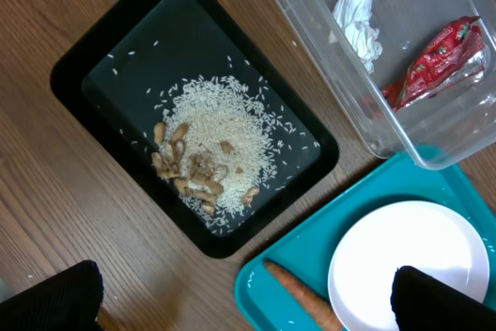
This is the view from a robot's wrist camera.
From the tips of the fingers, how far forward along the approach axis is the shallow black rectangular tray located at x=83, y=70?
The shallow black rectangular tray located at x=83, y=70: 28.1 cm.
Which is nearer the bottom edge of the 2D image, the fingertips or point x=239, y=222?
The fingertips are nearer the bottom of the 2D image than point x=239, y=222.
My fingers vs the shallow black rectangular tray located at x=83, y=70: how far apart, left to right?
Best guess: 18.4 cm to the left.
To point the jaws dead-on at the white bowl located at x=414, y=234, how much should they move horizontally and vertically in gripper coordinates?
The in-plane displacement from the gripper axis to the white bowl located at x=414, y=234 amounts to 19.6 cm to the right and 15.3 cm down.
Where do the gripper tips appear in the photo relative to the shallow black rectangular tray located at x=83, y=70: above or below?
In the photo, the gripper tips are below the shallow black rectangular tray located at x=83, y=70.
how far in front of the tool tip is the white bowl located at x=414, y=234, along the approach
Roughly 21.7 cm ahead of the tips.
